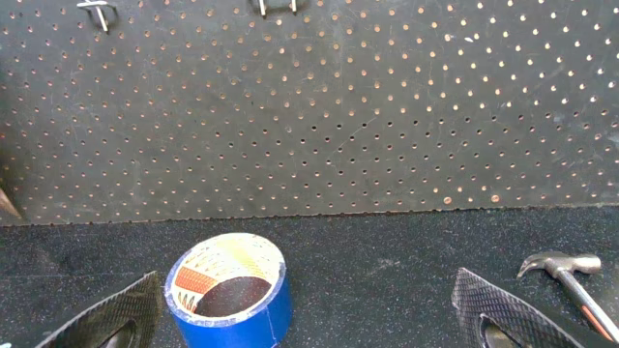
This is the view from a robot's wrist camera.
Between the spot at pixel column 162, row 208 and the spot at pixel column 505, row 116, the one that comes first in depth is the spot at pixel column 505, row 116.
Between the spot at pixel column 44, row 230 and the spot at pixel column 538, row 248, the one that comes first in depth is the spot at pixel column 538, row 248.
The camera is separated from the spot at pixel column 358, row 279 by 29.0 centimetres.
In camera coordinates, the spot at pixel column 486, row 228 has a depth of 33.2 centimetres.
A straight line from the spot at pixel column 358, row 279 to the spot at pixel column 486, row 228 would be 15.4 centimetres long.
